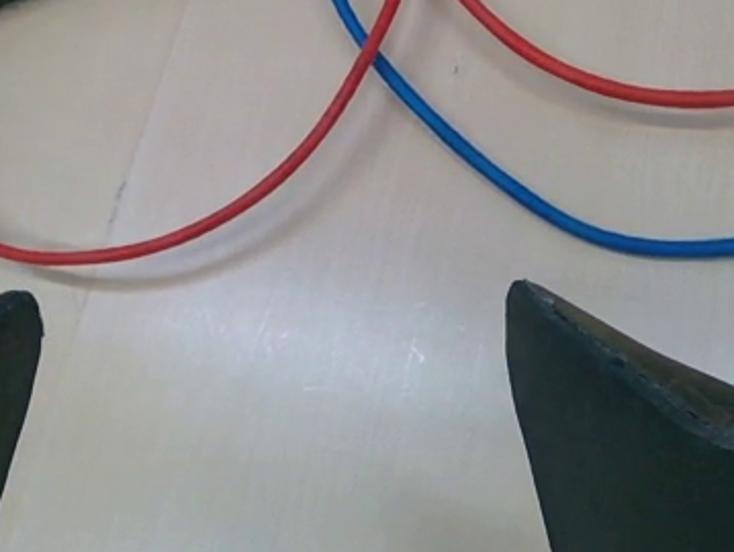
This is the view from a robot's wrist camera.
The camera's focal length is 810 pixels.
**Question:** The spot at pixel [454, 99] — depth?
**Answer:** 32.0 cm

**Question:** I want to know how far the spot at pixel [610, 366] is from the camera.
**Answer:** 10.7 cm

**Question:** What depth would a depth sensor at the camera report for the spot at pixel [391, 185]?
**Answer:** 31.9 cm

**Question:** How far would I have to move to get from the spot at pixel [391, 185] to the spot at pixel [454, 99] in a straight line?
**Answer:** 4.3 cm

